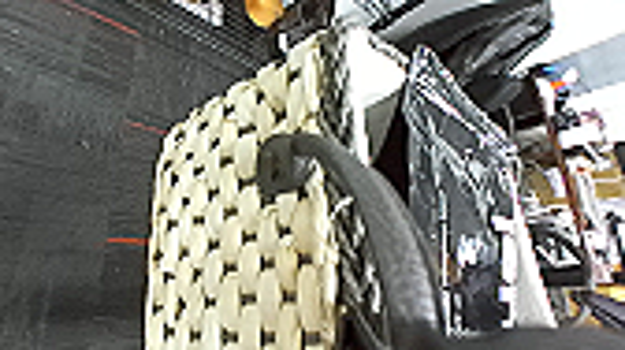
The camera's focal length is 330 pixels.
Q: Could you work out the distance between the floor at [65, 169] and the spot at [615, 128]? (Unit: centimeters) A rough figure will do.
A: 293 centimeters
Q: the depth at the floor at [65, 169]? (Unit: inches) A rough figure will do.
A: 31 inches
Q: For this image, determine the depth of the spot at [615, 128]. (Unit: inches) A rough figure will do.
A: 85 inches
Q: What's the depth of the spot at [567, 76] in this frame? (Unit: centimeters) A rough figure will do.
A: 162 centimeters
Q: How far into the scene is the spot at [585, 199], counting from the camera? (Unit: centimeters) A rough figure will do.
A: 158 centimeters
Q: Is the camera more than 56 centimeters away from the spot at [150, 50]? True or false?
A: true
